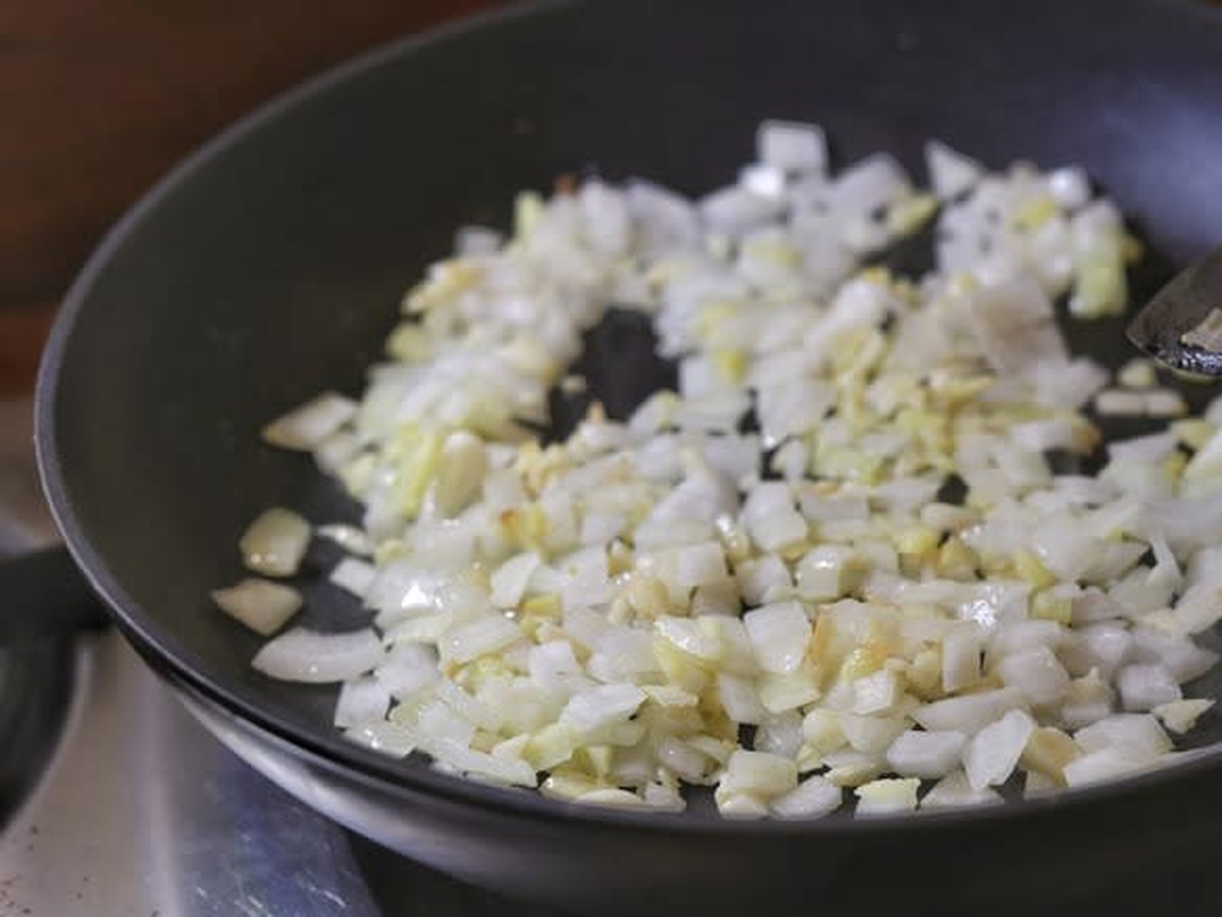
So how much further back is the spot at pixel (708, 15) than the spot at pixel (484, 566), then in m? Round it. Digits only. 0.10
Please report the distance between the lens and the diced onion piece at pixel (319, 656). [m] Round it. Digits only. 0.48
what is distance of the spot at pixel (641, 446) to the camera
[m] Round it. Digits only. 0.52
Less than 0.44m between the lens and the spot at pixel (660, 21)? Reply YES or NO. NO.
